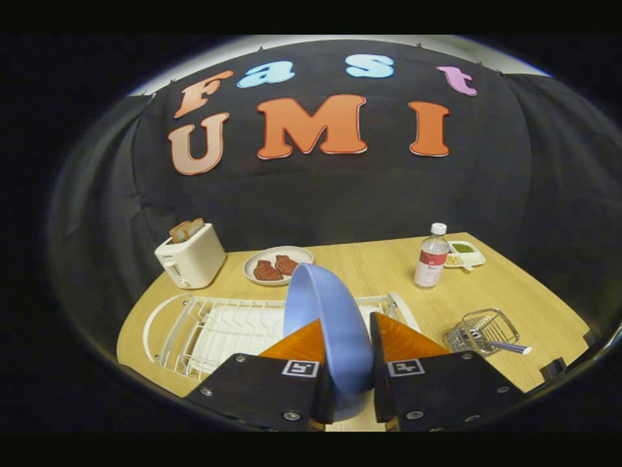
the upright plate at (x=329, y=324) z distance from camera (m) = 0.096
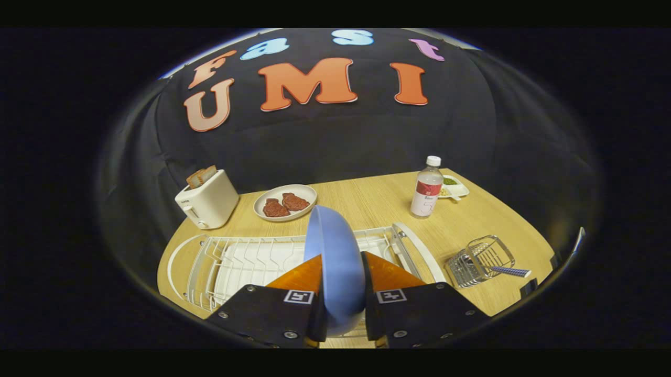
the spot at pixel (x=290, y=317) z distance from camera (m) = 0.052
